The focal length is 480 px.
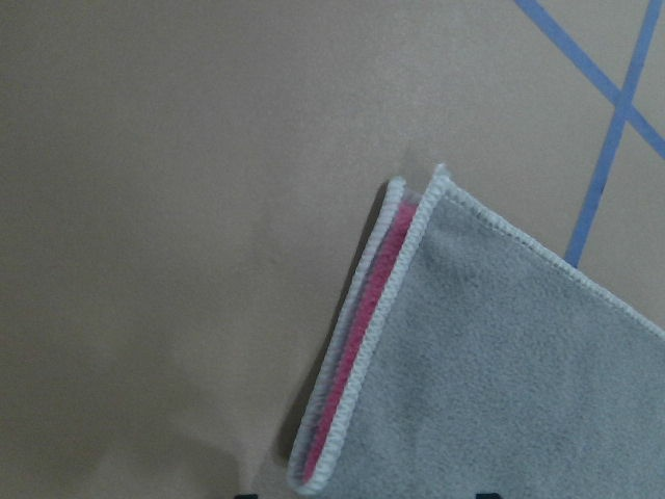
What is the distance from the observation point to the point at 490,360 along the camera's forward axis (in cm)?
19.9

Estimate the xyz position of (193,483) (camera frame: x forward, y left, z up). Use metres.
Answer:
(0.150, 0.043, -0.072)

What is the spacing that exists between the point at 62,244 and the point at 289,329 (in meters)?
0.074

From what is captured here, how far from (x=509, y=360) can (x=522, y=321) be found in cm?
1.8

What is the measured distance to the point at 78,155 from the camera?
0.140m

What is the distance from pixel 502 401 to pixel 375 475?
6.4cm

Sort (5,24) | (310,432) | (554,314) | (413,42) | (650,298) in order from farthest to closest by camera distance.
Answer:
(650,298) > (554,314) > (413,42) > (310,432) > (5,24)

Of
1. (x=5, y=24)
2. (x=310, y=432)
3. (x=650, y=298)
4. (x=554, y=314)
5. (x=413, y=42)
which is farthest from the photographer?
(x=650, y=298)

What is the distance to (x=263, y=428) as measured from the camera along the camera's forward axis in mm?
160

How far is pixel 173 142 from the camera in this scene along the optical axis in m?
0.151

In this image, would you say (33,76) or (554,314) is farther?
(554,314)

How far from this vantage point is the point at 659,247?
257mm

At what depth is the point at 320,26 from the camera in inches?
6.86

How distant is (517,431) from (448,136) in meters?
0.127

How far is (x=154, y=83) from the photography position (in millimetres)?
149

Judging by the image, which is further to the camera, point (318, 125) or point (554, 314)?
point (554, 314)

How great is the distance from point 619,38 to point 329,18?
0.556 feet

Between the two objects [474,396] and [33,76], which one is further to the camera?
[474,396]

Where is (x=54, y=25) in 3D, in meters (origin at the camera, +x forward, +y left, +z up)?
(0.138, 0.080, 0.065)

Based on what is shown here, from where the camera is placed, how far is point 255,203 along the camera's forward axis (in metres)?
0.162

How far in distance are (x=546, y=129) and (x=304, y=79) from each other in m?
0.120

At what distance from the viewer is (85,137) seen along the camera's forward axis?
0.461 feet

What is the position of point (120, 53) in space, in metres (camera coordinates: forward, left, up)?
(0.145, 0.064, 0.060)
